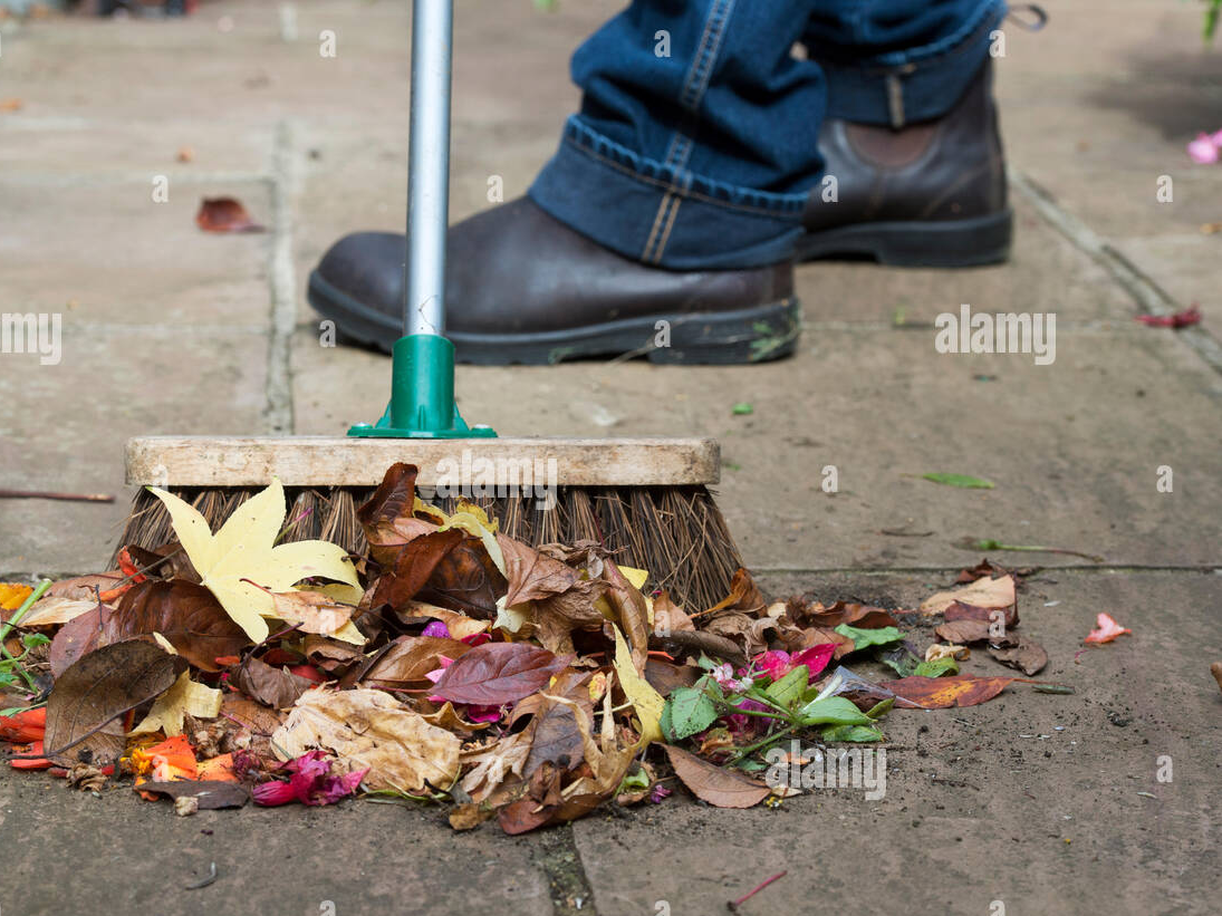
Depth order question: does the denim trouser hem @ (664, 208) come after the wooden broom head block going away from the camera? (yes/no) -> yes
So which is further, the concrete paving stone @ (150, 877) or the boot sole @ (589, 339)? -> boot sole
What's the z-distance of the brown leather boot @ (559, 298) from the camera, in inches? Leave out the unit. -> 56.8
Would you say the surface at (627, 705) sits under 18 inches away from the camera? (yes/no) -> no
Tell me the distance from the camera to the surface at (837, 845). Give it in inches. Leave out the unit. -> 38.2
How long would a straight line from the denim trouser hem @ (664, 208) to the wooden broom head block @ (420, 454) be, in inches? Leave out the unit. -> 15.8
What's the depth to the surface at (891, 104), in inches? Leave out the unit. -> 63.6
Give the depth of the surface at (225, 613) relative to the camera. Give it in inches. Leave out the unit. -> 41.4
